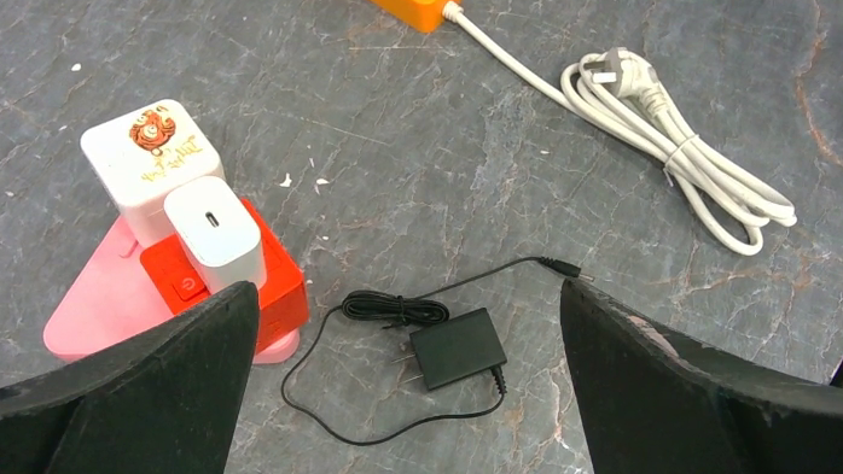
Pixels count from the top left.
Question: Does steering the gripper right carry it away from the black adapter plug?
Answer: No

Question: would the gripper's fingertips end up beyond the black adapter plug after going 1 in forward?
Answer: No

